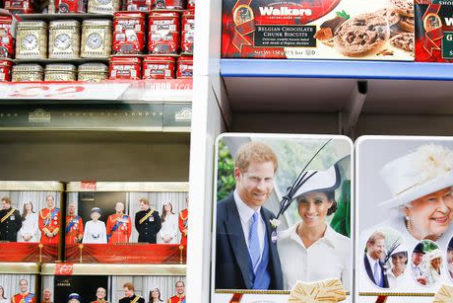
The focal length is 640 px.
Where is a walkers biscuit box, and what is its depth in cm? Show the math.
Location: (317, 28)
Edge pixels: (223, 26), (412, 28)
Size in pixels = sqrt((412 - 223)^2 + (28 - 26)^2) = 189 px
Actual size: about 19.9 cm
Distance = focal length * actual size / size in pixels = 640 * 19.9 / 189 = 67.4 cm
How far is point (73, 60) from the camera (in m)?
0.71
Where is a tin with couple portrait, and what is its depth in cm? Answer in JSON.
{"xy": [282, 246], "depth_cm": 62.2}
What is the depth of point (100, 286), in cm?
65.3
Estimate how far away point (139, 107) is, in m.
0.66
